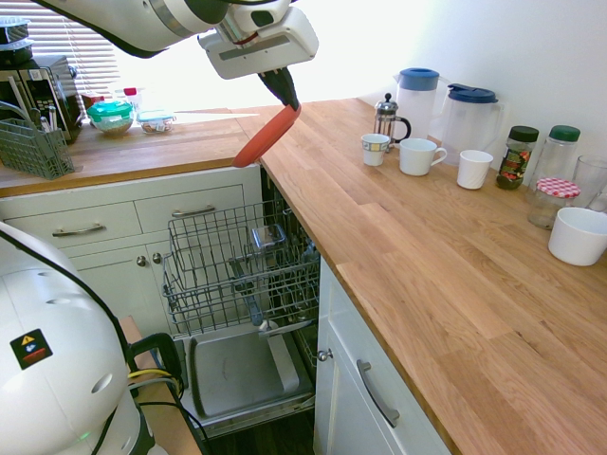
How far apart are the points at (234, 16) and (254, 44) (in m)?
0.066
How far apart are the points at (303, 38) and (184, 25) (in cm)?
17.8
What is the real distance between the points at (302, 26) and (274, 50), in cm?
6.4
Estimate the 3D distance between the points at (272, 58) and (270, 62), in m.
0.009
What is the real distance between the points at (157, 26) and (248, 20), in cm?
13.4
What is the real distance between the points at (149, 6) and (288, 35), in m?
0.199
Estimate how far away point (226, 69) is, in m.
0.667
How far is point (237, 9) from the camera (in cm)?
53.1
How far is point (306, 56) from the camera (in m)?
0.580
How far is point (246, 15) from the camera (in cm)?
53.4
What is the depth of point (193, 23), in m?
0.461
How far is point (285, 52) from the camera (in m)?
0.589
